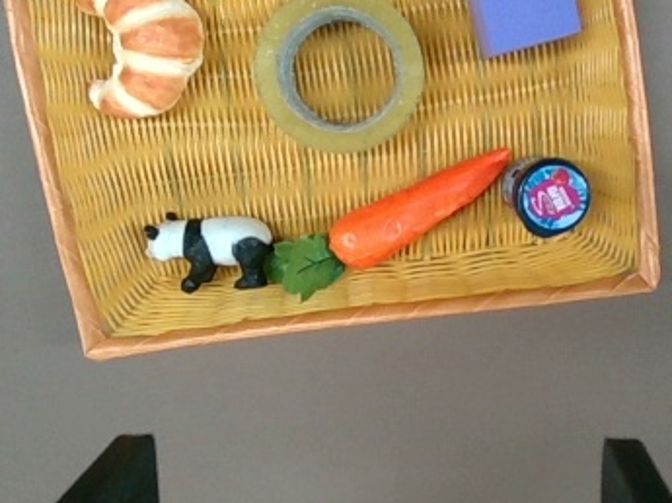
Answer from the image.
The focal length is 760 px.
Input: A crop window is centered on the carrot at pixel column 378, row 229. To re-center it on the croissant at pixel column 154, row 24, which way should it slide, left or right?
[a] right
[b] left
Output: b
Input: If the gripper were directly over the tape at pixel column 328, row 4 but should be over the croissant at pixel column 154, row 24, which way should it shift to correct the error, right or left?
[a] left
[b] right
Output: a
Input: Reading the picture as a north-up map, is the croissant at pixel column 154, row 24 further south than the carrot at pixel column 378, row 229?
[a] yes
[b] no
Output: b
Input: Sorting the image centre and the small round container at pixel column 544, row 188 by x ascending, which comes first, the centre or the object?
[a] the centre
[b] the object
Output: a
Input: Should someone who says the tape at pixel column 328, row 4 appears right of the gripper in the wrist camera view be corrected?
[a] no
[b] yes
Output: b
